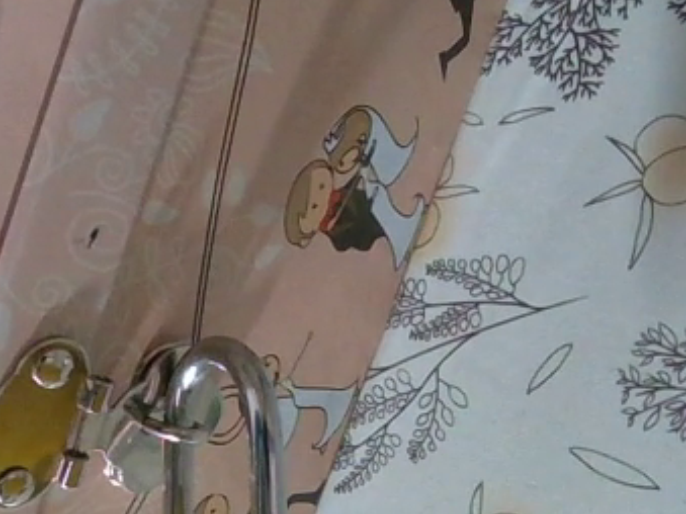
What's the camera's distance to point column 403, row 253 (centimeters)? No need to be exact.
15 cm.
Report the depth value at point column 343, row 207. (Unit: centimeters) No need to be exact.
13 cm.
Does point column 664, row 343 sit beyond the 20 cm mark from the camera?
No.
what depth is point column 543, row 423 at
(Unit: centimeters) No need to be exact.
14 cm.
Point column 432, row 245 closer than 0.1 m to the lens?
No.
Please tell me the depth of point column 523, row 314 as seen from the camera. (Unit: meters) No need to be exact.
0.14 m.
